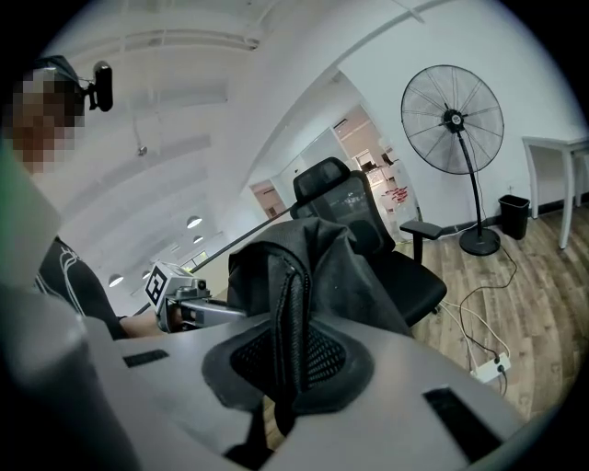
> Distance, the spot at (x=213, y=270) to the chair located at (x=396, y=261)?
49.9in.
> Camera distance of the chair located at (x=396, y=261)?
27.4in.
> The spot at (x=202, y=121) is how far from the camera?
76.5in.
> Order the spot at (x=274, y=111) and the spot at (x=213, y=270) by distance to the camera: which is closest?
The spot at (x=213, y=270).
> camera to the spot at (x=419, y=292) distance pls
17.8in.
> what is distance of the spot at (x=281, y=196) to the camera
186.0in.
